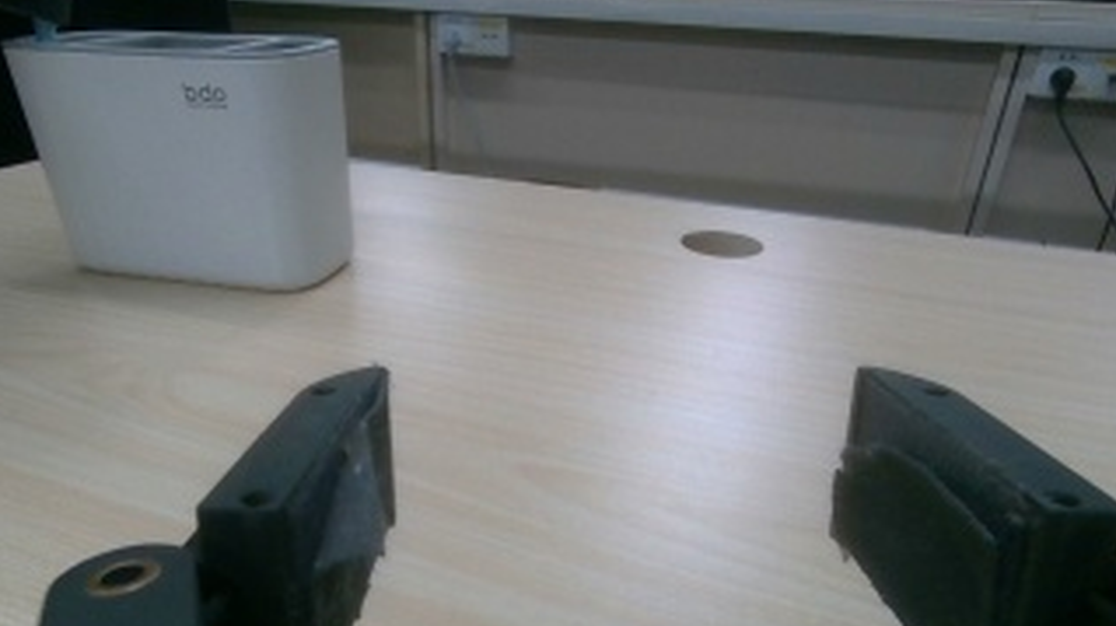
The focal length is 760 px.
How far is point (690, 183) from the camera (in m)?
1.66
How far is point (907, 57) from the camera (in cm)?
139.5
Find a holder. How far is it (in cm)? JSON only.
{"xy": [183, 159], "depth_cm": 35.2}
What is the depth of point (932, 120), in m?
1.43
